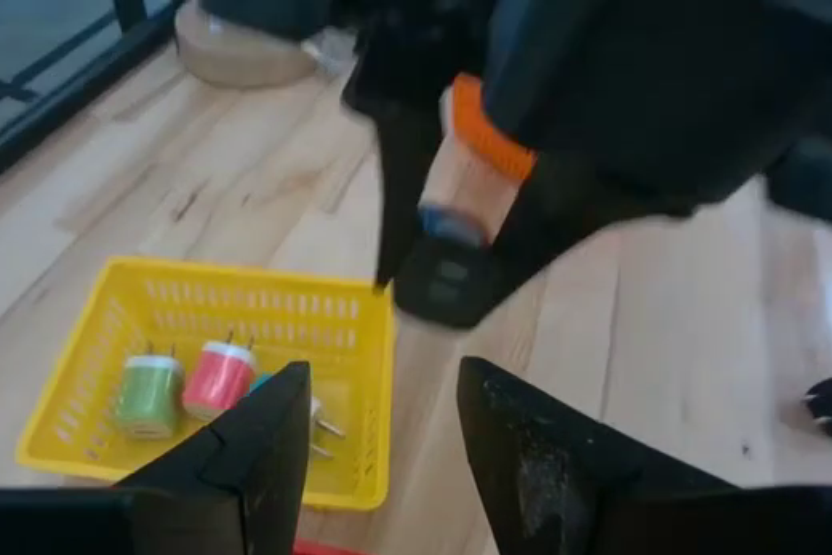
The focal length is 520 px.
Q1. How far ahead, along the approach direction, is the yellow tray located at 101,360 from the gripper fingers?
a) 0.235 m
b) 0.134 m
c) 0.077 m
d) 0.044 m
A1. b

Q2. Can you confirm the yellow tray located at 101,360 lies to the right of the end effector?
a) No
b) Yes
A2. a

